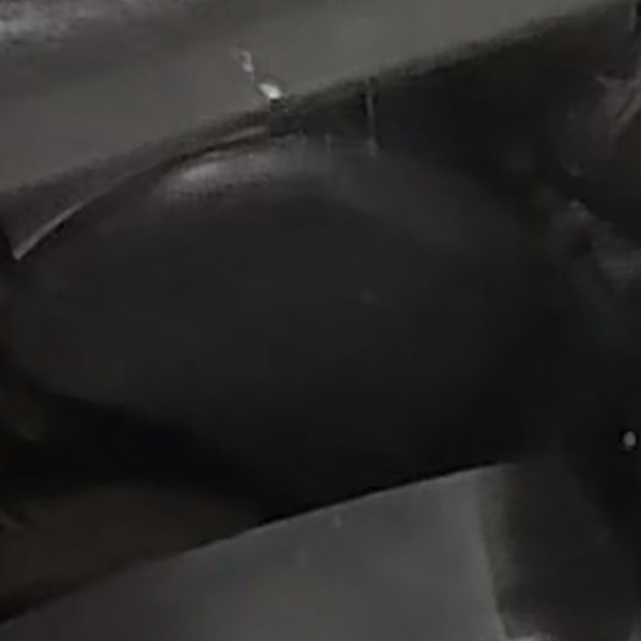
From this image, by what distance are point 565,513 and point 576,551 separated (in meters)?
0.011

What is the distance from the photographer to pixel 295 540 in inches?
13.68

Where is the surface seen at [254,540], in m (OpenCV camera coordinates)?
(-0.016, 0.055, 0.343)

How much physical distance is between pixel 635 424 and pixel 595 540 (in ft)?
0.109

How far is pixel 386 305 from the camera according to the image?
446mm

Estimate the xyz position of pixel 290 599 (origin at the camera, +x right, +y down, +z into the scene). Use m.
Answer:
(-0.007, 0.071, 0.350)

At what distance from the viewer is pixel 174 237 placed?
15.44 inches

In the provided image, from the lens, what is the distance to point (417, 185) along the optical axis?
1.376 ft

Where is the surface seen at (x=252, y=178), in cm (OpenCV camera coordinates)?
(-1.9, -3.8, 38.4)

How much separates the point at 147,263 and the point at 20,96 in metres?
0.071

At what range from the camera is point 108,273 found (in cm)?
39.2

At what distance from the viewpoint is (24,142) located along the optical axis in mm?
348

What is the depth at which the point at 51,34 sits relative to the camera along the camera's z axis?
1.098 ft

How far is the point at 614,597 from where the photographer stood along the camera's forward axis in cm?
37.5

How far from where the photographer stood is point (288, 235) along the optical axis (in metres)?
0.402
